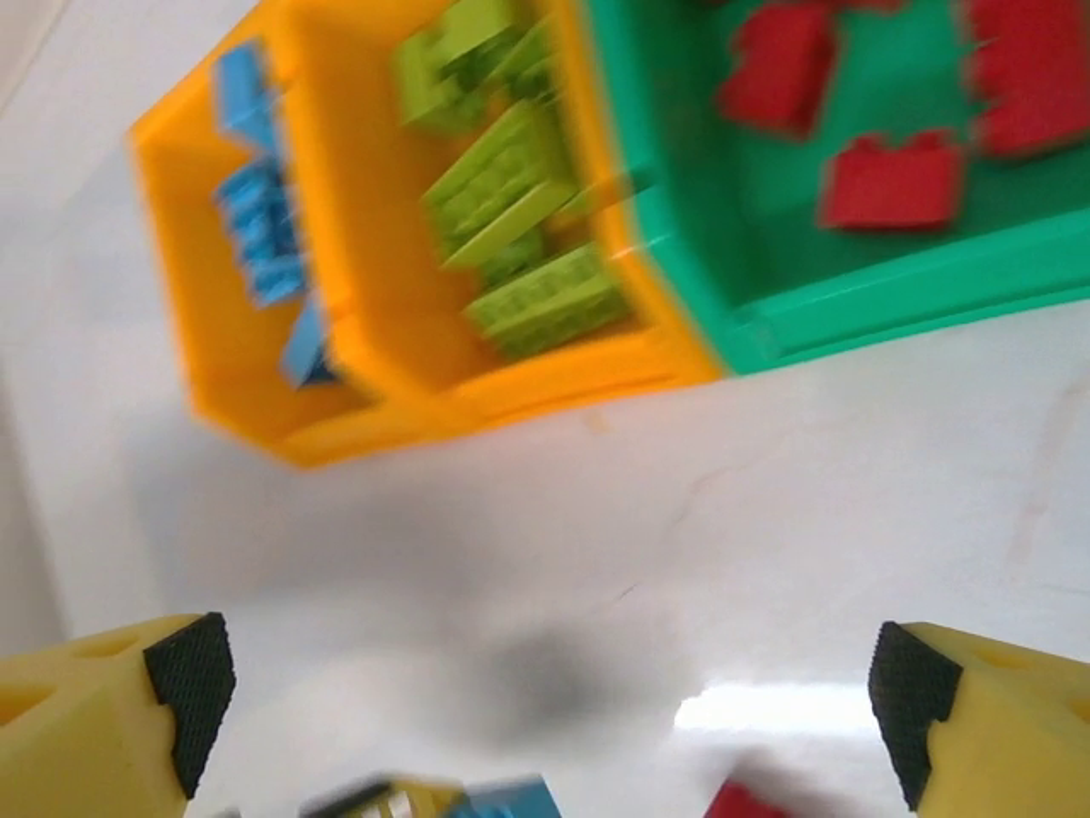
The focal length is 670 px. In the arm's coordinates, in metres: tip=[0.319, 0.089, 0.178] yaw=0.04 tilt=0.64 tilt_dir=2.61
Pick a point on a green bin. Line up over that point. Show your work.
Green bin: at (818, 299)
Going straight down, the gripper lands at: (804, 449)
Gap right in the picture ~ 0.010 m
Gap up in the picture ~ 0.051 m
Picture right, in the arm's axes = (cos(yaw), sin(yaw)) = (cos(0.04), sin(0.04)) = (0.999, 0.040)
Picture up, in the arm's axes = (-sin(yaw), cos(yaw)) = (-0.040, 0.999)
Move = gap right * picture right + gap up * picture up = 0.010 * (0.999, 0.040) + 0.051 * (-0.040, 0.999) = (0.008, 0.051) m
New position = tip + move = (0.319, 0.089) + (0.008, 0.051) = (0.327, 0.140) m
Length of the move = sqrt(0.008**2 + 0.051**2) = 0.052 m
Already lined up (within 0.02 m)? 0.052 >= 0.02, so no
